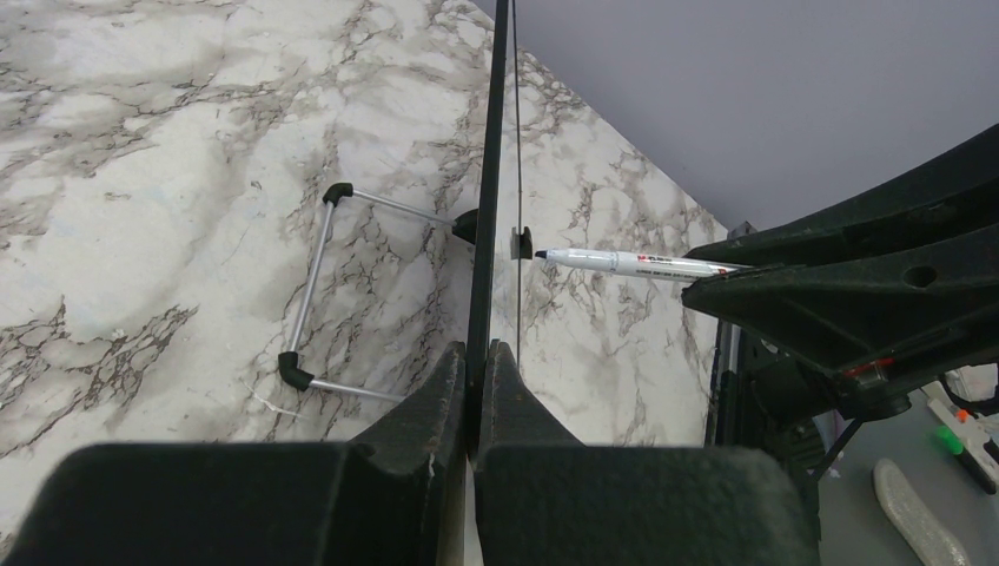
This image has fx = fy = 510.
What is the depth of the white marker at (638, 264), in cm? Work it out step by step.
Physical size ≈ 7.8 cm
Opposite edges: (535, 253), (721, 274)
Size in the image = √((721 - 535)² + (274 - 253)²) = 187 px
Distance from the camera = focal length · physical size / size in the image = 510 · 7.8 / 187 = 21.3 cm
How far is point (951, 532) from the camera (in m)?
0.595
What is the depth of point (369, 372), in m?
0.320
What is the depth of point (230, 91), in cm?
37.5
